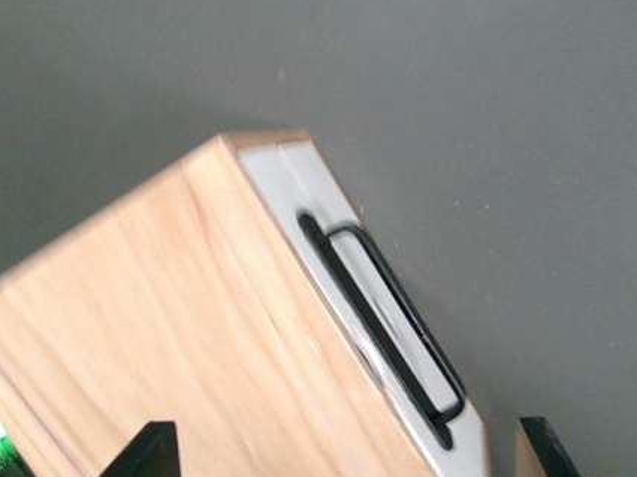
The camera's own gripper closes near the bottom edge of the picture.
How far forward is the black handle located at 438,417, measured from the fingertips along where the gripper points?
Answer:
25.3 cm forward.
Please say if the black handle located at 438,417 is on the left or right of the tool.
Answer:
Confirmed: right.
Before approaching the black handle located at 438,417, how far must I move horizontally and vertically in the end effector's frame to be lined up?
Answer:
Move 4.9 cm right and 9.2 cm down.
